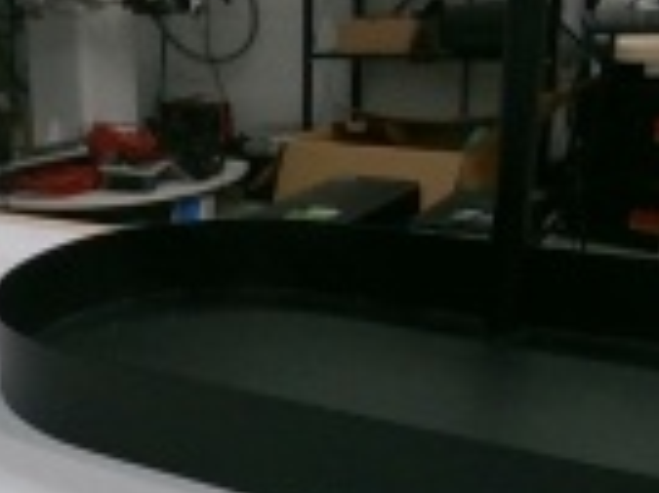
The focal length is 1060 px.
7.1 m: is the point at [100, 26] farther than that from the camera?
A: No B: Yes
A: No
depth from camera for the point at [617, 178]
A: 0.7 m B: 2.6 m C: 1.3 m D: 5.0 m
B: 2.6 m
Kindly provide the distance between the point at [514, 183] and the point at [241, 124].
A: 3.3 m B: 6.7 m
A: 3.3 m
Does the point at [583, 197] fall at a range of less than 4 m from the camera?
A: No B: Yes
B: Yes
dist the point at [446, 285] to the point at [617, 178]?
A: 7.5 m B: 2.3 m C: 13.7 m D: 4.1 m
B: 2.3 m
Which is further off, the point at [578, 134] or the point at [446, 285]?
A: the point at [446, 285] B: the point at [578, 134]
B: the point at [578, 134]
